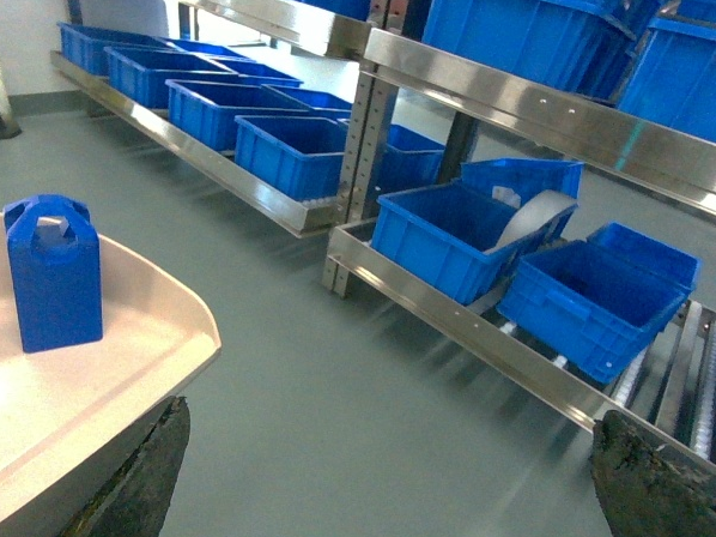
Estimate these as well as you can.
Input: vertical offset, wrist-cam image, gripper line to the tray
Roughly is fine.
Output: The tray is 122 millimeters down.
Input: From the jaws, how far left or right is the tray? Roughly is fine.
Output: Looks like 172 millimeters to the left.
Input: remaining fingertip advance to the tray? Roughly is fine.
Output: The tray is 106 millimeters ahead.
